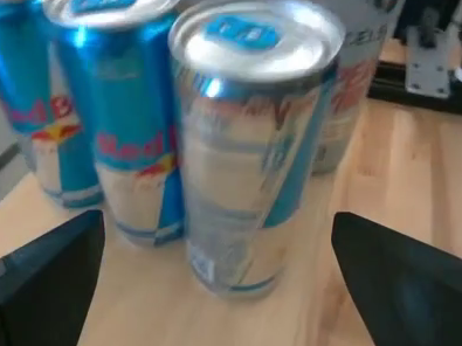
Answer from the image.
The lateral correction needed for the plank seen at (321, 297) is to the right.
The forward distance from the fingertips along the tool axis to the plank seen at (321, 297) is 180 mm.
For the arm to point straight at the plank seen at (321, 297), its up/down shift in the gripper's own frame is 175 mm down.
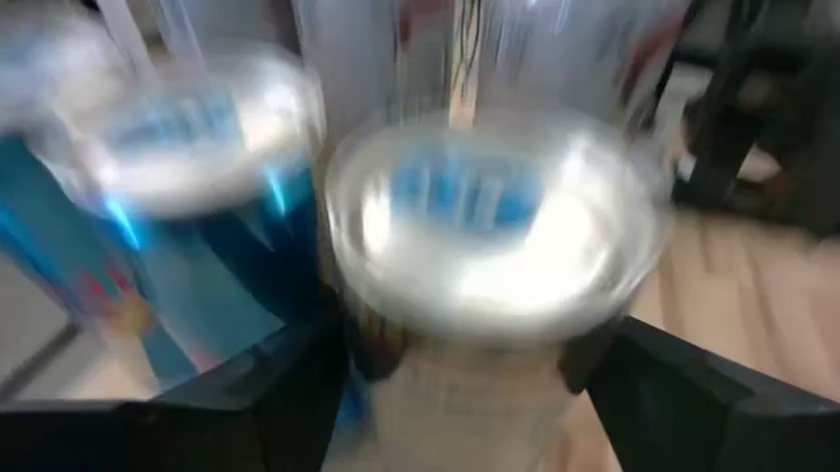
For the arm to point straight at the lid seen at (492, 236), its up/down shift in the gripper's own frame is 27 mm up.
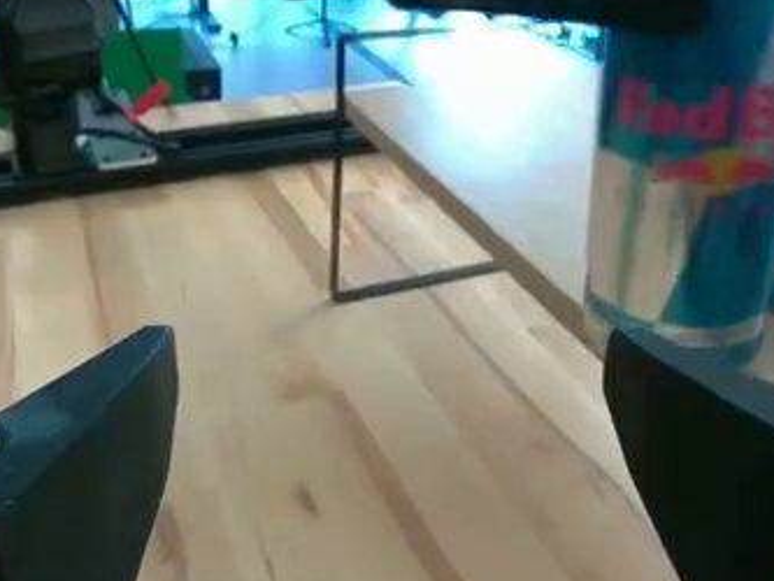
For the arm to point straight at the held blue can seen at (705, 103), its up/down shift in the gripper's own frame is 23 mm up.
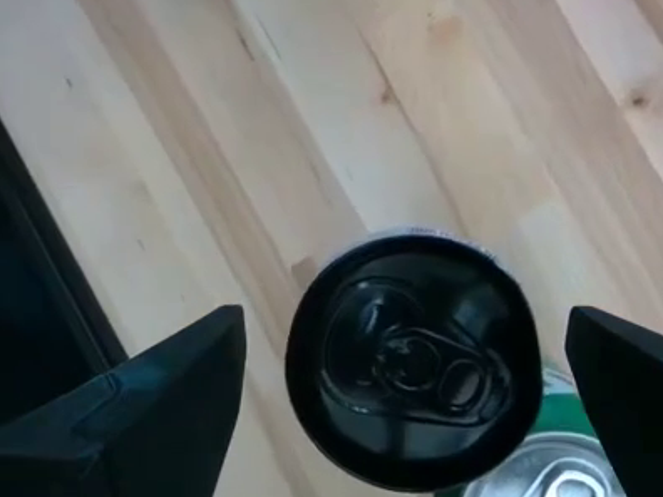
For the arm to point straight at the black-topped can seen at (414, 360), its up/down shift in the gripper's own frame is 11 mm down.
